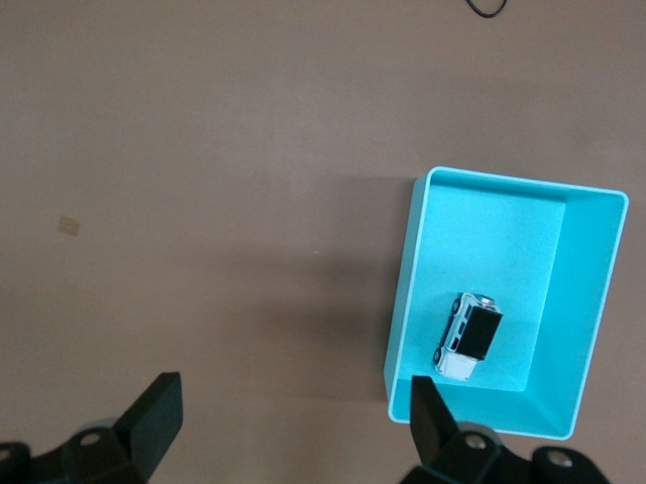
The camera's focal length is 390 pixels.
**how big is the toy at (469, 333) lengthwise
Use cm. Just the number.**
12.6

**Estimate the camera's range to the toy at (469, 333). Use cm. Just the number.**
52.2

